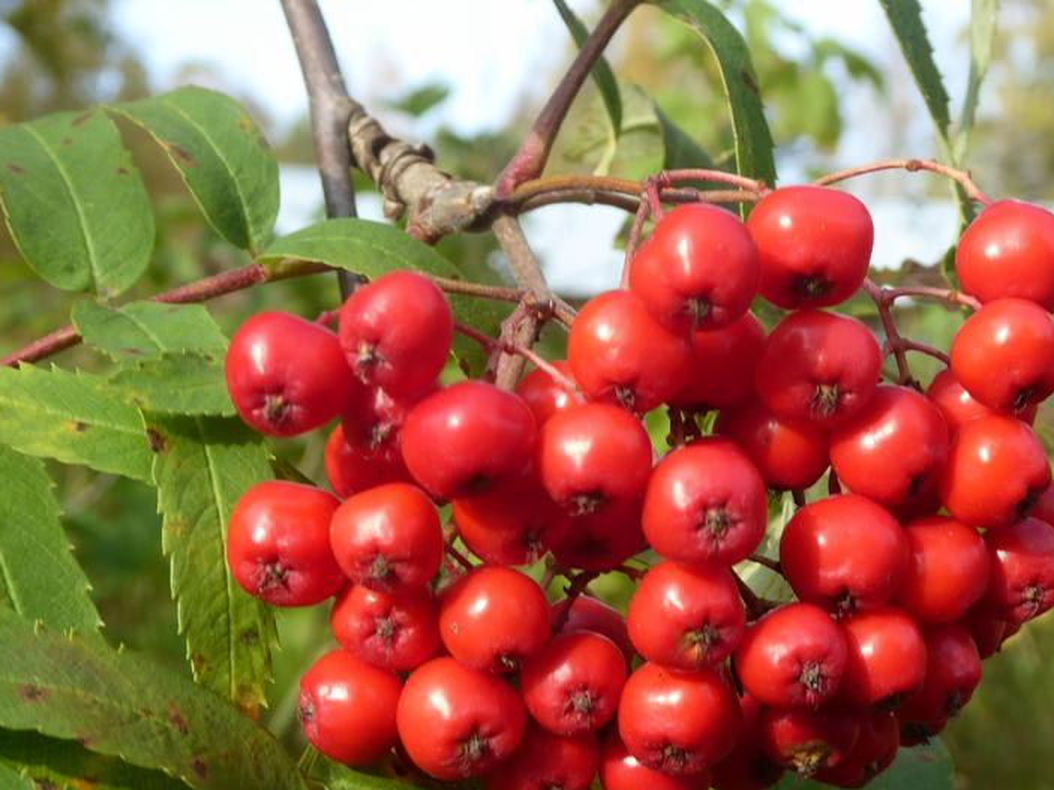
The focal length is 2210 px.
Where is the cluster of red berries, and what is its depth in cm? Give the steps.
Location: (699, 507)
Endpoints: (245, 586), (1042, 451)
Size in pixels = √((1042 − 245)² + (586 − 451)²) = 808 px
Physical size ≈ 6.4 cm
Depth = focal length × physical size ÷ size in pixels = 2210 × 6.4 ÷ 808 = 17.5 cm
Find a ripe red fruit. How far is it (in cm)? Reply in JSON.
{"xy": [696, 269], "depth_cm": 16.5}
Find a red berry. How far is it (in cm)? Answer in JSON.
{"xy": [843, 553], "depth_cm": 17.2}
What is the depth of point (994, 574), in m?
0.181
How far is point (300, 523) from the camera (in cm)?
17.3
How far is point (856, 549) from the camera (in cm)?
17.2
